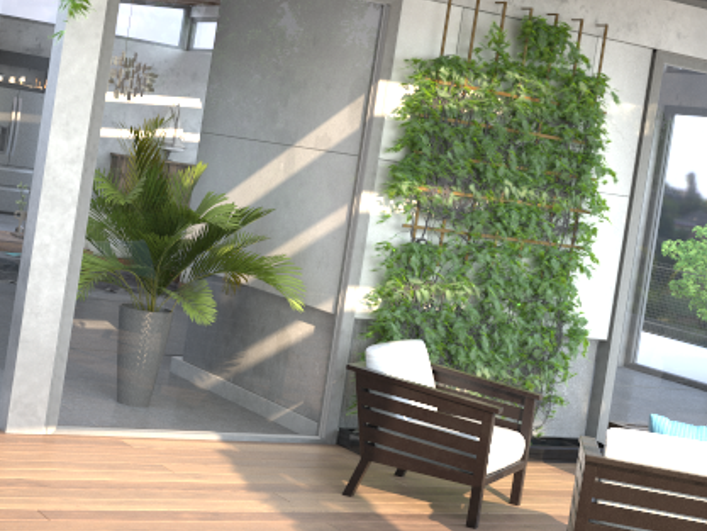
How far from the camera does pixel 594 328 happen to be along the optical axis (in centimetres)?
982

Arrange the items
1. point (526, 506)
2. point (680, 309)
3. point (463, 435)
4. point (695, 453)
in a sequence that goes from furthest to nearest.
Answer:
point (680, 309), point (526, 506), point (463, 435), point (695, 453)

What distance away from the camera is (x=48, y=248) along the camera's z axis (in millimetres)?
7707

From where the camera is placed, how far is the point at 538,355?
9245 mm

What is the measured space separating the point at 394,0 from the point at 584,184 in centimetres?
166

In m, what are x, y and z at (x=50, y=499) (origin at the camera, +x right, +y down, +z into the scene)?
(-1.32, 1.02, 6.57)

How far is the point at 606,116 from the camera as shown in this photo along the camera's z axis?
30.4 ft

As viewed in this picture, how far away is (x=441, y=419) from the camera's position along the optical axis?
24.2 feet

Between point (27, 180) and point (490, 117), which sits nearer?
point (27, 180)

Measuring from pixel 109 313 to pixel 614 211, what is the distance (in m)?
3.52

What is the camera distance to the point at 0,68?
8630 mm

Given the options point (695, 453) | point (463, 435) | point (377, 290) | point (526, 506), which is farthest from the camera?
point (377, 290)

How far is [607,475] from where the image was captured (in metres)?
6.11

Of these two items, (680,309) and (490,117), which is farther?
(680,309)

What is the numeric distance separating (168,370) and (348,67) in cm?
200

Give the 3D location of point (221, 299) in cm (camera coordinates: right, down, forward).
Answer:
(-74, 19, 836)

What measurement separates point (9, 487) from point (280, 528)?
1215 mm

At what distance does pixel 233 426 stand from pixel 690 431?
3051 mm

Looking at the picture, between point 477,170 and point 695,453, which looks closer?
point 695,453

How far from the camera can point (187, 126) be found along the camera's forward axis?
8087 mm

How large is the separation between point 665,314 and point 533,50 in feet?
7.18

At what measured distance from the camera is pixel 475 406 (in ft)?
23.9

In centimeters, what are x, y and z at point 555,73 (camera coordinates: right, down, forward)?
(123, -117, 917)
